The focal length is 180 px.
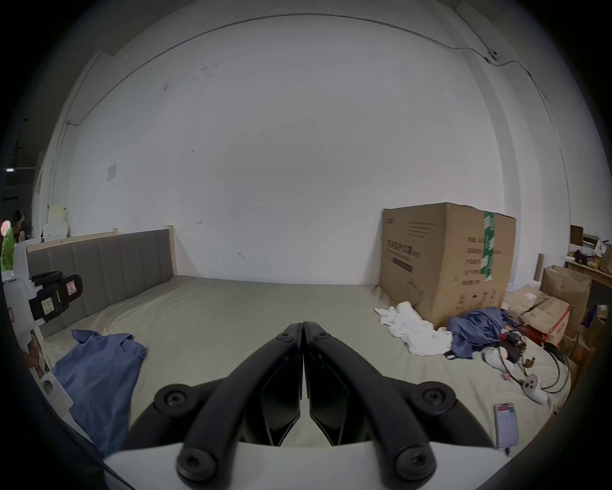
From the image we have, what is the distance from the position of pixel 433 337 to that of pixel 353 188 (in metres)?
0.914

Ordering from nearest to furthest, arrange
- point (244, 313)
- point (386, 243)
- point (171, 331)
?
point (171, 331) < point (244, 313) < point (386, 243)

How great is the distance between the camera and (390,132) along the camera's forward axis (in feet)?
3.274

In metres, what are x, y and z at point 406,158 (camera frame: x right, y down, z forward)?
(0.682, -0.592, 1.019)

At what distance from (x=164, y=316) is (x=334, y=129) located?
4.597 ft

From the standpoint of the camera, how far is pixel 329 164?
3.474 feet

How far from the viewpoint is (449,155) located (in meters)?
0.978

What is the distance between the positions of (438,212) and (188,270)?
1556mm

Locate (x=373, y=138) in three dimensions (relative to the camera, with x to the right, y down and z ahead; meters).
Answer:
(0.446, -0.708, 1.015)

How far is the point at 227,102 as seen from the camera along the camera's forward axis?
1.004 m

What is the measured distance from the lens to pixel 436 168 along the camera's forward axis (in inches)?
39.63

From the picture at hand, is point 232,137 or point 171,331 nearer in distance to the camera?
point 171,331

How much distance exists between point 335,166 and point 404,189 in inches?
19.31

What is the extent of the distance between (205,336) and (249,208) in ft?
2.671

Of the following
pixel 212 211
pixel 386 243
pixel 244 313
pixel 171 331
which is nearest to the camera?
pixel 171 331

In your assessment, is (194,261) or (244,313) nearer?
(244,313)

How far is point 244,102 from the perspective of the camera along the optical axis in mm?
1004

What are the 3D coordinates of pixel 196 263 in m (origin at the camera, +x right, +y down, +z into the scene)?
(-0.815, 0.137, 1.186)

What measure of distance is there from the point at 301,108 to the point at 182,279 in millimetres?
1431

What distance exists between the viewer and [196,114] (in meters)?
1.020

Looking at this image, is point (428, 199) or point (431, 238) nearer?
point (431, 238)

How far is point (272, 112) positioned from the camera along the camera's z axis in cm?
101.4

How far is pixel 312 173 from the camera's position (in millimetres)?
1072
